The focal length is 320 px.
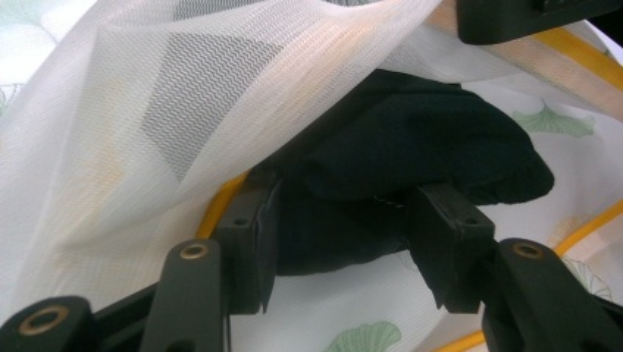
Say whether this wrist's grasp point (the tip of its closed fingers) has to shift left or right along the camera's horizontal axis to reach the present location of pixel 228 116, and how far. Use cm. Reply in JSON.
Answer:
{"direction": "left", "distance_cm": 3.0}

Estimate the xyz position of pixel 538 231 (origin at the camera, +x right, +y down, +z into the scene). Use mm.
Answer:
(139, 34, 194)

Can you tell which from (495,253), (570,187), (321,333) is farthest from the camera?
(570,187)

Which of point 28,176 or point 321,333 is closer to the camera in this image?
point 28,176

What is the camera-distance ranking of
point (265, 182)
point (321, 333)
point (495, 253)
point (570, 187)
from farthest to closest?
point (570, 187), point (321, 333), point (265, 182), point (495, 253)

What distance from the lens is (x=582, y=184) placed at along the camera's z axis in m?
0.217

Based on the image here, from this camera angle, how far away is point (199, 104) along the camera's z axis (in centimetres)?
8.0

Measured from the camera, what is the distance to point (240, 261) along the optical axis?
7.3cm

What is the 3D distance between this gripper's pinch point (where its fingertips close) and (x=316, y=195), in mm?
17

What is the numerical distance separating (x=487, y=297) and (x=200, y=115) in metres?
0.081

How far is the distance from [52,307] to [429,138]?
9.7 cm

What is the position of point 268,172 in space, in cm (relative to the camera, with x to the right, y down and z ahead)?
(-1.4, -0.1, 10.2)

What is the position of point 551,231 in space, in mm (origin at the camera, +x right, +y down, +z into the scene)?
(149, 34, 196)

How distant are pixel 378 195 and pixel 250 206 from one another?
40 mm

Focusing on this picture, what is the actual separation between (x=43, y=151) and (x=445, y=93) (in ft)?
0.454

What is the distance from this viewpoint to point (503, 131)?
0.103m

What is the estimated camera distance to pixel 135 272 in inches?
3.64

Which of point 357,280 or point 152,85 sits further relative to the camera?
point 357,280

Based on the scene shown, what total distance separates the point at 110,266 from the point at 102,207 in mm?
19

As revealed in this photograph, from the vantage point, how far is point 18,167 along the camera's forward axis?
0.365 ft

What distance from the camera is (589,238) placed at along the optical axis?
20.0 cm

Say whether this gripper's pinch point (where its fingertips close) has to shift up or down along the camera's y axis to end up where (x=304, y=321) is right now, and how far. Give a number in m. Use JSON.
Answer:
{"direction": "down", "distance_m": 0.059}

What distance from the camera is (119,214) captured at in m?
0.084

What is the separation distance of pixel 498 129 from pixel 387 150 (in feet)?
0.131

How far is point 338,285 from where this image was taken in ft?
0.509

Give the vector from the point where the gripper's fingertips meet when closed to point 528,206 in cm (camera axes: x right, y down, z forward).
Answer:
(12.7, 1.1, 8.5)
